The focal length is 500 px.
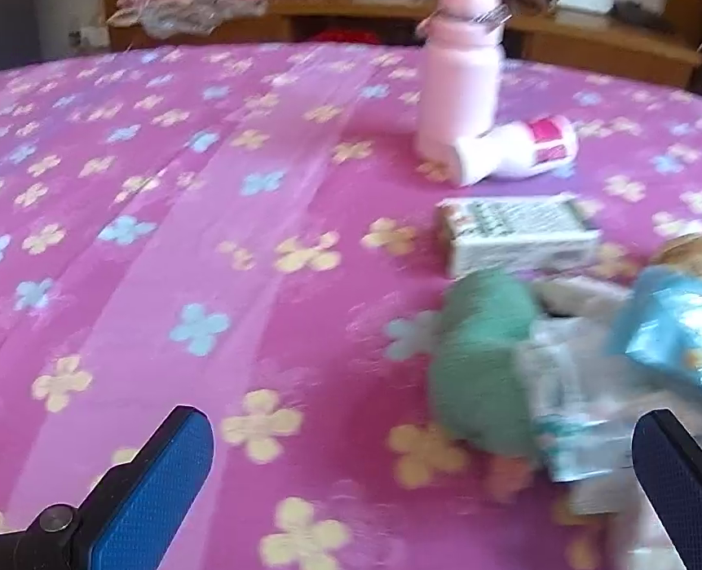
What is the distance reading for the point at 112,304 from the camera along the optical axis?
0.305m

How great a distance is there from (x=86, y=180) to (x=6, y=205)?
0.304 feet

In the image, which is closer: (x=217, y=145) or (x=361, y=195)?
(x=361, y=195)

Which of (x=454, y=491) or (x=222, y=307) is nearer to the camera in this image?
(x=454, y=491)

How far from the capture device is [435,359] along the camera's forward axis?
221 millimetres

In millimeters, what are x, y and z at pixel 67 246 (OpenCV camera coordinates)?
(-228, -29, 355)

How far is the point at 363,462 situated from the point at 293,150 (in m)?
0.315

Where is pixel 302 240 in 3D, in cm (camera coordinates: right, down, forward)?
(-3.4, -3.1, 35.1)

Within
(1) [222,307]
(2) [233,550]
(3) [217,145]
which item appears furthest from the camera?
(3) [217,145]

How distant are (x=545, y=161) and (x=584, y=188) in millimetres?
47

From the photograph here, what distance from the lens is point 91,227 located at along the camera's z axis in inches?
14.59

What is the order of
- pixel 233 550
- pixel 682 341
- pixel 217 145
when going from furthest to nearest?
pixel 217 145
pixel 233 550
pixel 682 341

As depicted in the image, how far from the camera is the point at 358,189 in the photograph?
40.0cm

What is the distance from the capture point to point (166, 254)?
1.125 ft

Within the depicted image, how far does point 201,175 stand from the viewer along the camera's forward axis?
0.425 metres

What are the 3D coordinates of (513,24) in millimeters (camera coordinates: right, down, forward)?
(430, -728, 1211)

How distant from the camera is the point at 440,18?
0.355m

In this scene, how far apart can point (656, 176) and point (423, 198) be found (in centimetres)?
25.2

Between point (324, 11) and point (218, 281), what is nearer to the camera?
point (218, 281)

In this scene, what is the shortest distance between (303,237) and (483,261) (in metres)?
0.126

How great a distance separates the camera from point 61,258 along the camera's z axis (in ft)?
1.127

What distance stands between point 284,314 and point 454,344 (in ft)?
0.380

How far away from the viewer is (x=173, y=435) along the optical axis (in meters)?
0.101
